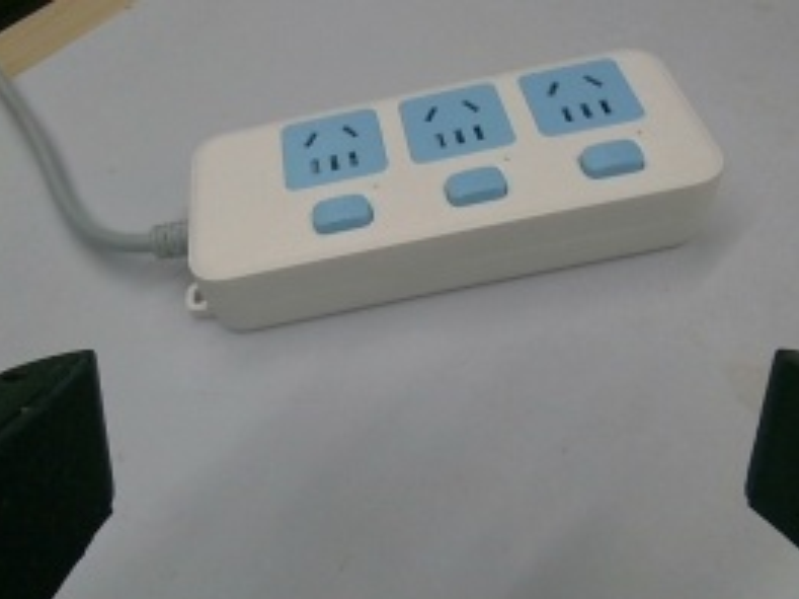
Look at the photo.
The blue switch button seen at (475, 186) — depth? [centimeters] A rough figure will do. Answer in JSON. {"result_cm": 20}
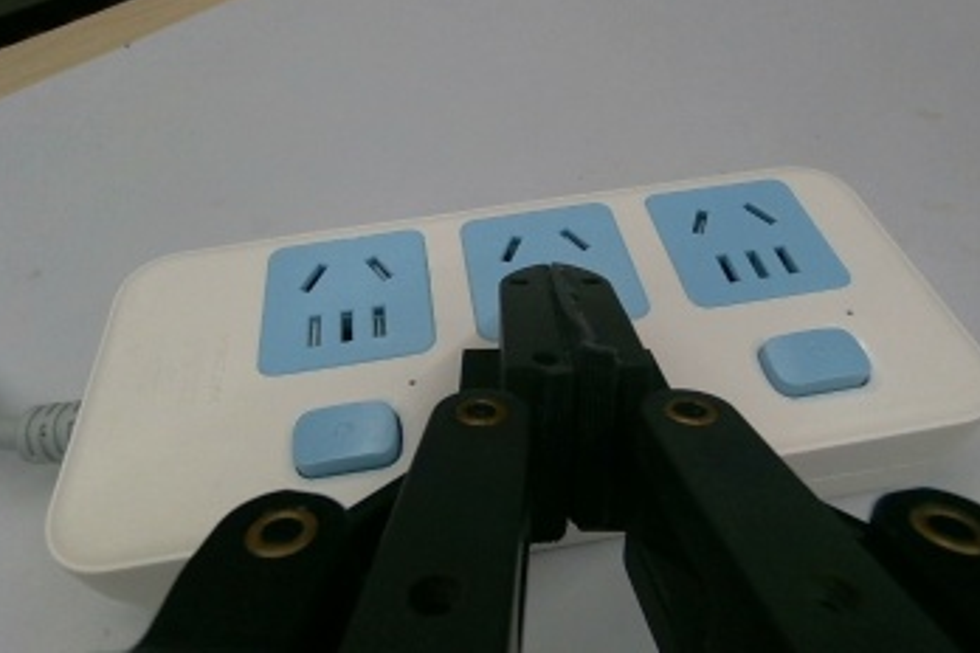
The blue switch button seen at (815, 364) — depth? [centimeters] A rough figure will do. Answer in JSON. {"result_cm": 11}
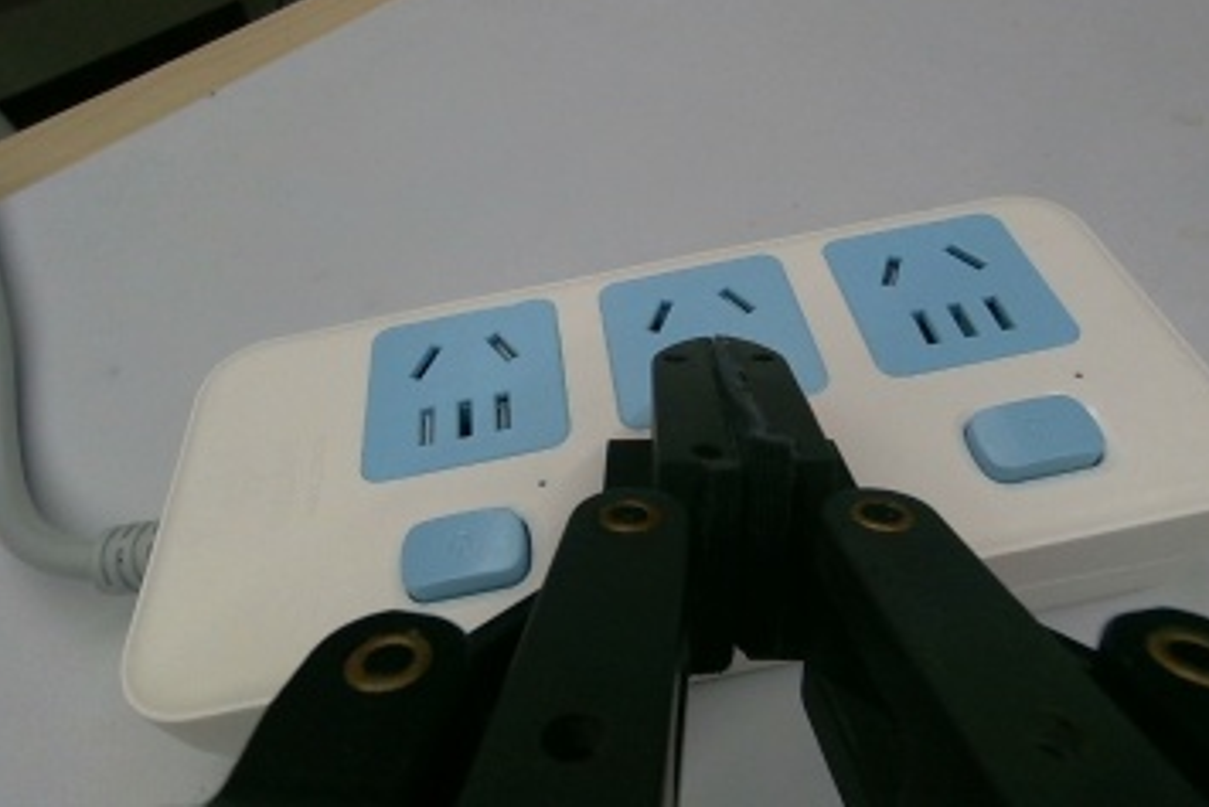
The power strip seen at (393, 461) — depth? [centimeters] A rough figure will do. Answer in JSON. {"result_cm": 12}
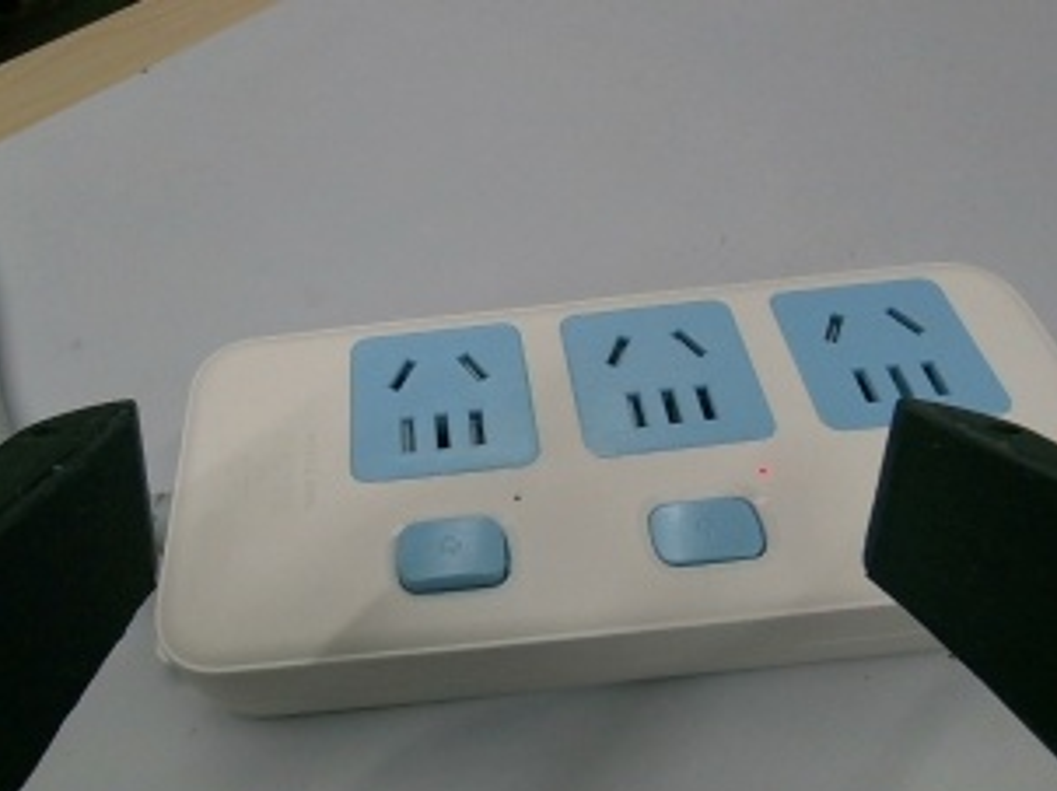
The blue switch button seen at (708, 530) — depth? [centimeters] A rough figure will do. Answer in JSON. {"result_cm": 13}
